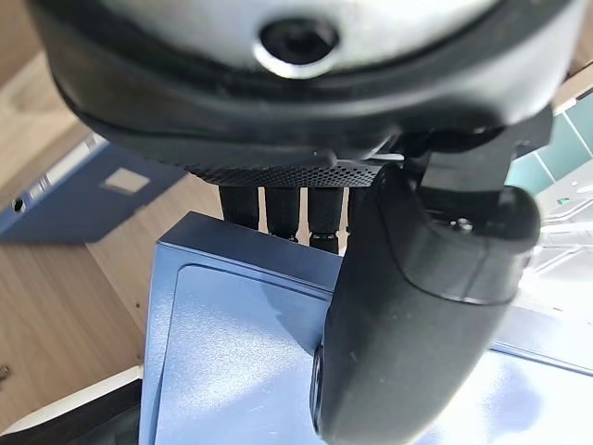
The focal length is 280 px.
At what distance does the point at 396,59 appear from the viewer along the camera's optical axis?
47mm

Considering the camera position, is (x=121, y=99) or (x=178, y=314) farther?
(x=178, y=314)

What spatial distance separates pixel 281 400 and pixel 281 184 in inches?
3.72

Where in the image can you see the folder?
(233, 362)

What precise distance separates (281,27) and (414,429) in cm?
9.6

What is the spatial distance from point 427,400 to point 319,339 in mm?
43

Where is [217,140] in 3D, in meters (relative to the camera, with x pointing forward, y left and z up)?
(0.058, 0.019, 0.019)

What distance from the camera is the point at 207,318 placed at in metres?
0.105

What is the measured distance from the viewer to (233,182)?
91 millimetres

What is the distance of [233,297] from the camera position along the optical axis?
10.2cm

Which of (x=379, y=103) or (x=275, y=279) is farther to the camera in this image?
(x=275, y=279)

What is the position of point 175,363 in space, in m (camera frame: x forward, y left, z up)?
(0.114, 0.054, -0.053)

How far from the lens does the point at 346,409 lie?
79mm

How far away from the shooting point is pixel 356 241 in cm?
6.9

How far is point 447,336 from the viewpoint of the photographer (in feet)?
0.199

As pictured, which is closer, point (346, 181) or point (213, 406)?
point (346, 181)

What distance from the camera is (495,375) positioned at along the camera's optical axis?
0.411ft

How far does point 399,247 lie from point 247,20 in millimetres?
47
